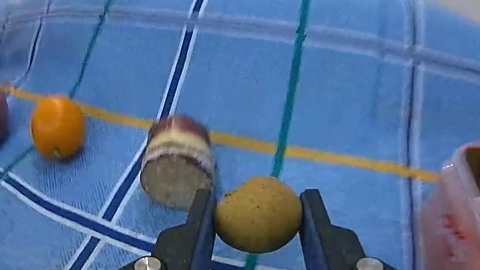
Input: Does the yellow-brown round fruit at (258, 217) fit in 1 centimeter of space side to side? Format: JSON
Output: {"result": false}
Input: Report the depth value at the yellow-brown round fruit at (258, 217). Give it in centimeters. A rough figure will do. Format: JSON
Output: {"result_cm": 10}
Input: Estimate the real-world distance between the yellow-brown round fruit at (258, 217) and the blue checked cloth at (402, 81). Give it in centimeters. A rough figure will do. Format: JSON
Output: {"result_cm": 15}
